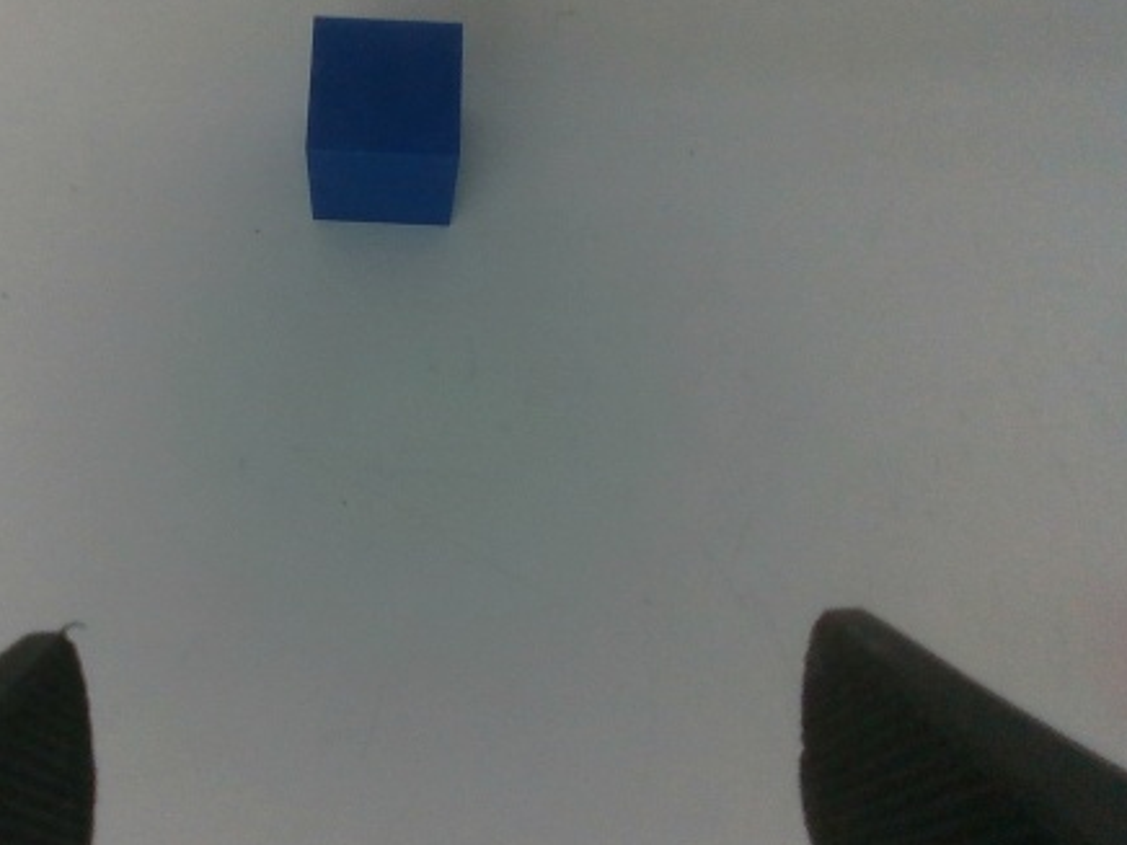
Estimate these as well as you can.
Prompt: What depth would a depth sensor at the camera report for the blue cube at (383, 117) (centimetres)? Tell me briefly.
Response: The camera is separated from the blue cube at (383, 117) by 37.3 cm.

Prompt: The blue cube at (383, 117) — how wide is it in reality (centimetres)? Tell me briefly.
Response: A grasp on the blue cube at (383, 117) requires a jaw opening of about 4.8 cm.

